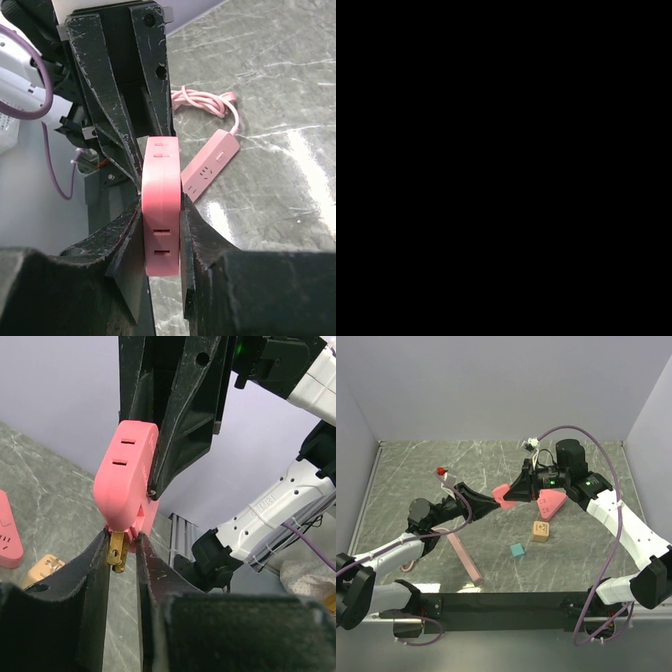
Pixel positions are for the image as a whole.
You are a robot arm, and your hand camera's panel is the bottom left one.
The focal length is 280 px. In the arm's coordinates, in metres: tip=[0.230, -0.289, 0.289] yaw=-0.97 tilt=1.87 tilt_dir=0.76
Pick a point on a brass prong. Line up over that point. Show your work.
Brass prong: at (115, 551)
Going straight down, the gripper lands at: (124, 538)
Gap right in the picture ≈ -0.005 m
Gap up in the picture ≈ -0.018 m
Picture right, in the arm's axes = (cos(yaw), sin(yaw)) = (cos(-0.97), sin(-0.97)) = (0.565, -0.825)
Picture up, in the arm's axes = (-sin(yaw), cos(yaw)) = (0.825, 0.565)
Move = gap right × picture right + gap up × picture up = -0.005 × (0.565, -0.825) + (-0.018) × (0.825, 0.565) = (-0.018, -0.006) m
Goal = tip + move = (0.230, -0.289) + (-0.018, -0.006) = (0.212, -0.295) m
Length of the move = √((-0.018)² + (-0.006)²) = 0.019 m
Lined up already (within 0.02 m)? 0.019 < 0.02, so yes
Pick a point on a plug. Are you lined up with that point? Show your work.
Plug: at (127, 476)
Going straight down, the gripper lands at: (124, 538)
Gap right in the picture ≈ -0.017 m
Gap up in the picture ≈ -0.013 m (as if seen from straight overhead; perspective puts the point's pixel above the landing spot)
Picture right, in the arm's axes = (cos(yaw), sin(yaw)) = (cos(-0.97), sin(-0.97)) = (0.565, -0.825)
Picture up, in the arm's axes = (-sin(yaw), cos(yaw)) = (0.825, 0.565)
Move = gap right × picture right + gap up × picture up = -0.017 × (0.565, -0.825) + (-0.013) × (0.825, 0.565) = (-0.020, 0.007) m
Goal = tip + move = (0.230, -0.289) + (-0.020, 0.007) = (0.210, -0.282) m
Length of the move = √((-0.020)² + 0.007²) = 0.021 m
Lined up (within 0.02 m)? 0.021 ≥ 0.02, so no
